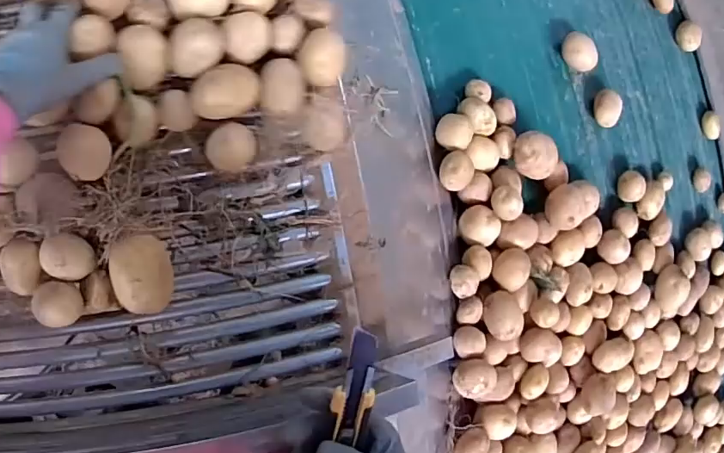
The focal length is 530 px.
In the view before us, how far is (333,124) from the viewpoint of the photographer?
1.724 feet

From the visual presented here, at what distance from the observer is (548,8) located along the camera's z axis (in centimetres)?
82.2

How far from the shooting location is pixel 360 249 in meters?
0.594

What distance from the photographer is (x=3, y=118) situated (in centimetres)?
31.9

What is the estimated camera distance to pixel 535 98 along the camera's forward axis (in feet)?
2.663

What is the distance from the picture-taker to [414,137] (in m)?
0.723

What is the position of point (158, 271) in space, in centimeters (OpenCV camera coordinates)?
(-17.5, 4.3, 44.2)

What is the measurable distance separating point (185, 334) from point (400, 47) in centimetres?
47.8

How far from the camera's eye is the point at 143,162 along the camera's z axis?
1.576 feet

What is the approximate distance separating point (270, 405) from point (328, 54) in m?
0.360

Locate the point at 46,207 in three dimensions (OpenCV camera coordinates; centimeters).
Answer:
(-27.9, -1.0, 41.7)

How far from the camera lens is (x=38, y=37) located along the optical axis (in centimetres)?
36.9

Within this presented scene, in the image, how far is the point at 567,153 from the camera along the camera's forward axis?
0.820m

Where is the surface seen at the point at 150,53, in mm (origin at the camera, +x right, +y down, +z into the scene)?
(-195, -162, 452)
